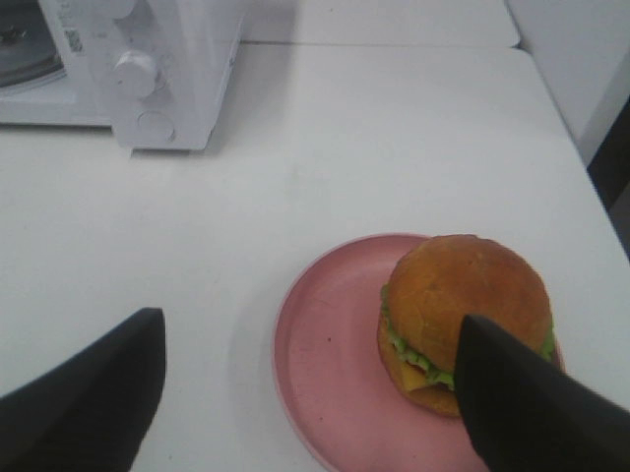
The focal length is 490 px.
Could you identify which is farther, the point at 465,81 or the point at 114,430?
the point at 465,81

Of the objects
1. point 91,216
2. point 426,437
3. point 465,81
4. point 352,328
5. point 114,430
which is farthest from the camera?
point 465,81

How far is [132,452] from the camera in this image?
0.101m

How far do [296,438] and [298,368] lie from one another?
0.047 metres

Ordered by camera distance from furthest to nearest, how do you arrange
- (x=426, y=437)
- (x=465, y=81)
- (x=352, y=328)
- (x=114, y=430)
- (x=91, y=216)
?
(x=465, y=81) → (x=91, y=216) → (x=352, y=328) → (x=426, y=437) → (x=114, y=430)

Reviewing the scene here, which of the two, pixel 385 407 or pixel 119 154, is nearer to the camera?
pixel 385 407

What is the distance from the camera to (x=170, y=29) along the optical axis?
41.4cm

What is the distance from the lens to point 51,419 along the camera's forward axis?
0.069 meters

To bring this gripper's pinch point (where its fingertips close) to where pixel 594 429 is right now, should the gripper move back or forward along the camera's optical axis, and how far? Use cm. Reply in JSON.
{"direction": "back", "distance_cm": 4.6}

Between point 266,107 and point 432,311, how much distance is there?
0.365 meters

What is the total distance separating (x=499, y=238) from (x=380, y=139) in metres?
0.172

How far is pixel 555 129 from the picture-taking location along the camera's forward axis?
56.0cm

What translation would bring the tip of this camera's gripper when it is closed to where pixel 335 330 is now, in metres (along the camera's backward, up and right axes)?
(-0.264, -0.057, 0.015)

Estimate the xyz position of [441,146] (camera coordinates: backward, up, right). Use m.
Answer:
(-0.540, 0.079, 0.138)

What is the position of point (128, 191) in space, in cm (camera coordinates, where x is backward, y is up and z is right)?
(-49.7, 2.7, -18.8)

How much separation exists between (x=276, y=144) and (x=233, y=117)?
6.9 cm

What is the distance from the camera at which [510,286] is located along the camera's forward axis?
11.76 inches

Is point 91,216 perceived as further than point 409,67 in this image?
No

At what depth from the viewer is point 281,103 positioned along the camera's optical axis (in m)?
0.589

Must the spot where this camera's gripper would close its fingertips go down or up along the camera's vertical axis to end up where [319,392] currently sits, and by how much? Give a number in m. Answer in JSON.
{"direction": "down", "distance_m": 0.093}

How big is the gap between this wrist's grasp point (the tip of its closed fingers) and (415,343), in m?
0.202

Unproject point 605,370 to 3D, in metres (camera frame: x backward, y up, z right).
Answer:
(-0.372, -0.114, 0.217)

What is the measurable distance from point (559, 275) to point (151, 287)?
0.351 meters

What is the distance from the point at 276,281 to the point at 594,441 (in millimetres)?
361

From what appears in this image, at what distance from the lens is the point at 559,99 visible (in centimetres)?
59.1

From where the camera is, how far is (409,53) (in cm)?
66.3

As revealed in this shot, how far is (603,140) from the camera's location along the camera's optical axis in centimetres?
55.2
